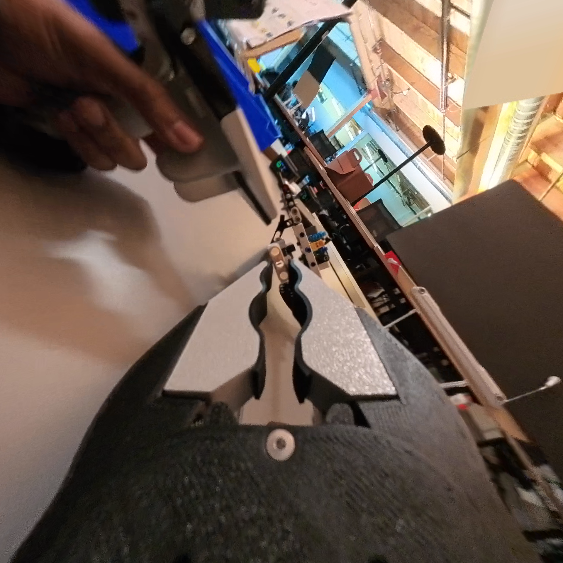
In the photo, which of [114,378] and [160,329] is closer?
[114,378]

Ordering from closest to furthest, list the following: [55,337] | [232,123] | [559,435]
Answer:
[55,337] < [232,123] < [559,435]

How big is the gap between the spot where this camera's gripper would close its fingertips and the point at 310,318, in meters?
0.070

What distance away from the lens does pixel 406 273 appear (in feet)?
1.520

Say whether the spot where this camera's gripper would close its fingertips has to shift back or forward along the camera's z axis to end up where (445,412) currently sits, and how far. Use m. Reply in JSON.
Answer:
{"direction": "back", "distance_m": 0.093}

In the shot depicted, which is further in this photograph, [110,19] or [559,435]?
[559,435]

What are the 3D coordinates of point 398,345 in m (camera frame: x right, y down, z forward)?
(0.039, 0.021, 0.078)

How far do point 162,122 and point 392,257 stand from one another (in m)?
1.836

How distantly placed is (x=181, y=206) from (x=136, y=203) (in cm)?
5.3

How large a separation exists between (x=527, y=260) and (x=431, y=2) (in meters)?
5.826

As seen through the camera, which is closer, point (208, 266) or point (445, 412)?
point (445, 412)

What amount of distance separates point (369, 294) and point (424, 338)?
2258 mm

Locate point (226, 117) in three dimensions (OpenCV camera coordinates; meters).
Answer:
(-0.031, -0.094, 0.135)

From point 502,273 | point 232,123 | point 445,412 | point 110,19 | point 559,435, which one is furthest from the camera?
point 502,273

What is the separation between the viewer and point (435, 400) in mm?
62

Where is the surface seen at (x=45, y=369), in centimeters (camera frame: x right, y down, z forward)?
(-10.6, 3.9, 10.6)

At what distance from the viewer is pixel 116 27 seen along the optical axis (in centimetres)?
24.9

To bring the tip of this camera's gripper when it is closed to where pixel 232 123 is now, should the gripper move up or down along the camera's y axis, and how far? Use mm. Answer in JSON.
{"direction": "up", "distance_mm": 77}

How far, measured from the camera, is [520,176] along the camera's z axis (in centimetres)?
425.1

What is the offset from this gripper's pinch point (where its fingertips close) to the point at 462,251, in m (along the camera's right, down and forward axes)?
(0.347, -0.043, 0.300)

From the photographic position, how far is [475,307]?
0.414 m

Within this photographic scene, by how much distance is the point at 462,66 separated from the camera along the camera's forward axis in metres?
3.813

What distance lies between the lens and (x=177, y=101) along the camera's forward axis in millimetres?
139

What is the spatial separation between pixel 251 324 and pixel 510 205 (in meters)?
0.620

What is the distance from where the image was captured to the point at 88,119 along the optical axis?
0.438 feet

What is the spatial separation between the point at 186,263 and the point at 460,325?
45.1 centimetres

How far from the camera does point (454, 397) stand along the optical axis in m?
0.507
